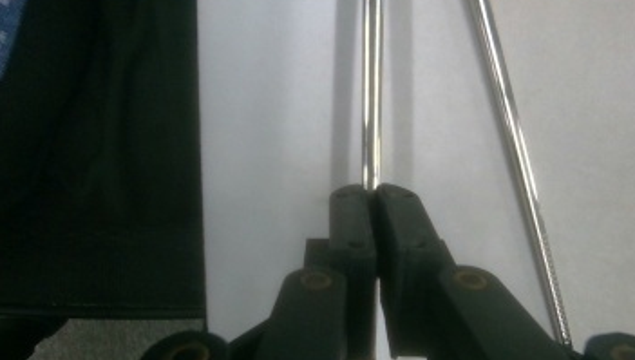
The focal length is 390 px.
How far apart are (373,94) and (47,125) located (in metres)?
0.16

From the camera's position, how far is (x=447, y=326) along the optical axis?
0.06 metres

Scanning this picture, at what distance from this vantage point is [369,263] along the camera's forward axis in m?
0.07

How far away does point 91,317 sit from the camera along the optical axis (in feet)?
0.92

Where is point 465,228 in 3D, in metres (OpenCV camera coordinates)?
(0.049, 0.016, 0.128)

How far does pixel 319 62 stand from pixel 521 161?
74mm

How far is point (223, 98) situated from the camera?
0.13 metres

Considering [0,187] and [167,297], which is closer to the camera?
[0,187]

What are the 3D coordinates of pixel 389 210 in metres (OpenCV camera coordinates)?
(0.017, 0.007, 0.089)

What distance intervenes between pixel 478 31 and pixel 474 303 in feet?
0.31

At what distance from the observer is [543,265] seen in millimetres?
127

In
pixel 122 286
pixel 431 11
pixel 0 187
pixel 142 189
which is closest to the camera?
pixel 431 11

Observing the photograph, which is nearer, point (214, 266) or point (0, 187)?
point (214, 266)

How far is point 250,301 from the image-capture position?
133 millimetres

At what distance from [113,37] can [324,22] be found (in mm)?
120

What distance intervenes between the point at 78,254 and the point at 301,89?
21.9cm

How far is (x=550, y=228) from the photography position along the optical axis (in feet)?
0.41

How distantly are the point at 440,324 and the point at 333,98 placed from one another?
8.1 cm

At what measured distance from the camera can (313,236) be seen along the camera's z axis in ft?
0.43

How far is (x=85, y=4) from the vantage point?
18.0 centimetres

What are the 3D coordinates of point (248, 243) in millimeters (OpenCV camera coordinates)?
(-23, 21, 132)

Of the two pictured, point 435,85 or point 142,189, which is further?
point 142,189

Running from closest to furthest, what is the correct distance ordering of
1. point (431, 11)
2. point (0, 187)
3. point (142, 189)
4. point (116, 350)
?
point (431, 11)
point (0, 187)
point (142, 189)
point (116, 350)
